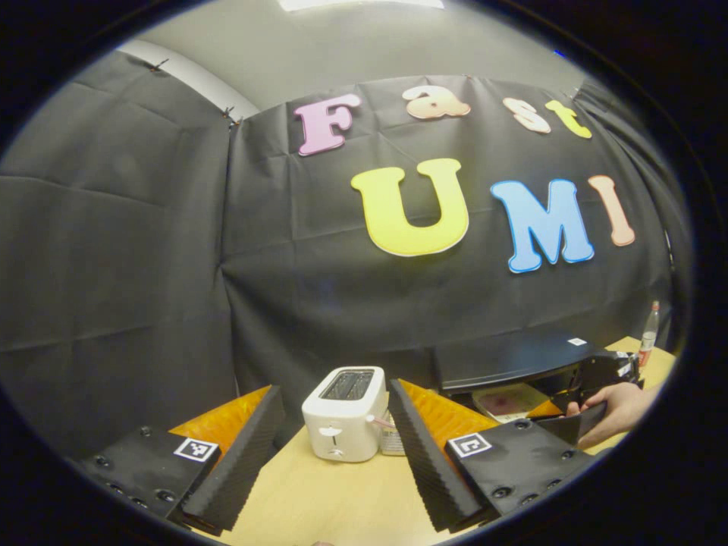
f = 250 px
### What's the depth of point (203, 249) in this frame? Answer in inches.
approx. 26.6 in

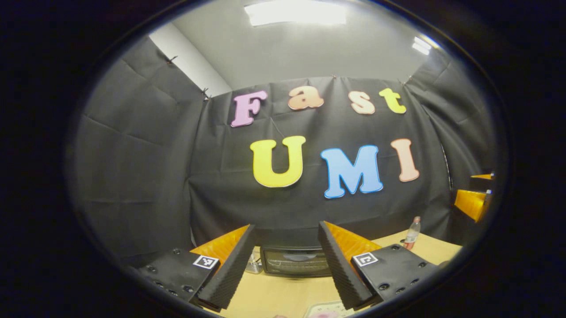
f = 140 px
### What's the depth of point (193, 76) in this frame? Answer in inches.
approx. 51.6 in

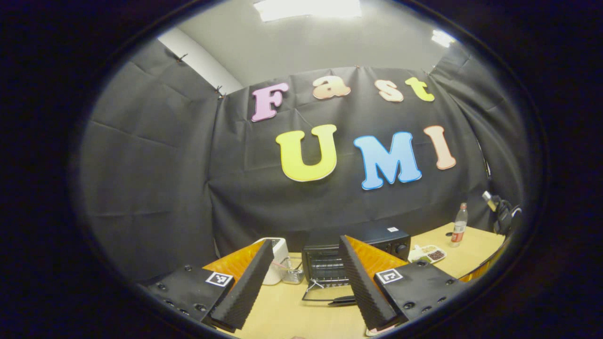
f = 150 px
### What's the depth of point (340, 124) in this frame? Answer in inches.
approx. 32.5 in

